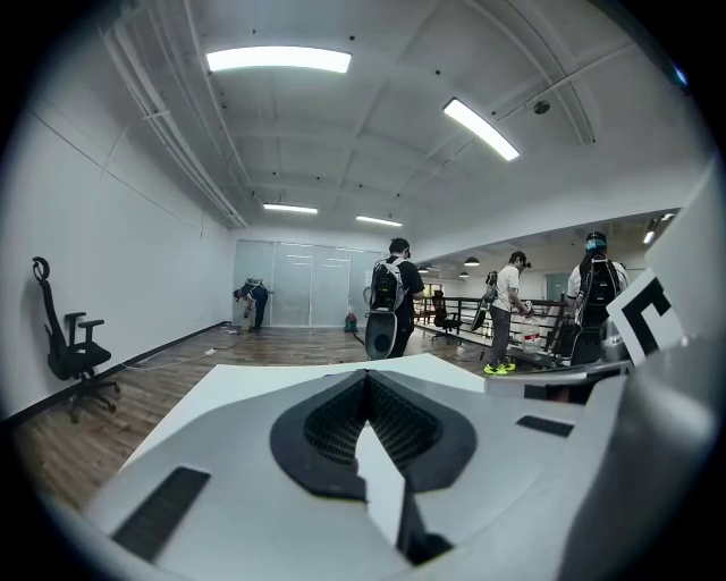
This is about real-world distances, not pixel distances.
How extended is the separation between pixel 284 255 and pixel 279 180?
195.6cm

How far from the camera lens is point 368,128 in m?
2.272

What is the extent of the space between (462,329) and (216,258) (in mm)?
6189

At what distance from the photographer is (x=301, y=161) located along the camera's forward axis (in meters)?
3.058

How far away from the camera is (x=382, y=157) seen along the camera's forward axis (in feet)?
9.662

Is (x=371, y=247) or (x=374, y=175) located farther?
(x=371, y=247)

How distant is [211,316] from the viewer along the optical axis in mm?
3170

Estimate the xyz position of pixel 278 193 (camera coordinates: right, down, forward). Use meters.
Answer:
(-2.226, -2.522, 3.933)

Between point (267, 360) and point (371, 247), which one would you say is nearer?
point (267, 360)

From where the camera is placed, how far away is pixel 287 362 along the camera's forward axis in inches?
85.81

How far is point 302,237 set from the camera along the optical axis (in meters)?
4.637

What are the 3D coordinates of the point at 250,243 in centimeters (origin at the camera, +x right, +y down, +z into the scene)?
(-313.0, -125.8, 419.5)

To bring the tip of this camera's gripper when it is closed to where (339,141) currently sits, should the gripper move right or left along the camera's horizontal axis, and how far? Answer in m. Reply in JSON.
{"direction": "left", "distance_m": 0.413}

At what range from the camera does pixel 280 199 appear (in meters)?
4.140

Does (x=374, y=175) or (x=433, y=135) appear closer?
(x=433, y=135)

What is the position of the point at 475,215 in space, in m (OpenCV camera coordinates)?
(2.497, -1.623, 3.206)

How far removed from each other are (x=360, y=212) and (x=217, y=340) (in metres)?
4.958

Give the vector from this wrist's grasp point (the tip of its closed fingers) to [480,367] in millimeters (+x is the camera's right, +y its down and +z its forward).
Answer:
(1718, 1102, 1982)

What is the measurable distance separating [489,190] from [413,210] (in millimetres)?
2119

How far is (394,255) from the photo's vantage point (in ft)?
5.542

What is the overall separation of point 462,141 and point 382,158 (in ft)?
5.093

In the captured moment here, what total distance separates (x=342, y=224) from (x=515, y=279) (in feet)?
14.906

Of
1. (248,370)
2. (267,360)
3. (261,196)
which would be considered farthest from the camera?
(261,196)

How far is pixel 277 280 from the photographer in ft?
14.431

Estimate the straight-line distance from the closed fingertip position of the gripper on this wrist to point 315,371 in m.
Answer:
0.532

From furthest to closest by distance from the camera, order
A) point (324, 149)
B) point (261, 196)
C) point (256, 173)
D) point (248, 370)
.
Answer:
point (261, 196) > point (256, 173) > point (324, 149) > point (248, 370)

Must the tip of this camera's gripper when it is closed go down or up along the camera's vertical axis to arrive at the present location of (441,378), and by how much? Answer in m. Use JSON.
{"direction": "down", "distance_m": 0.257}
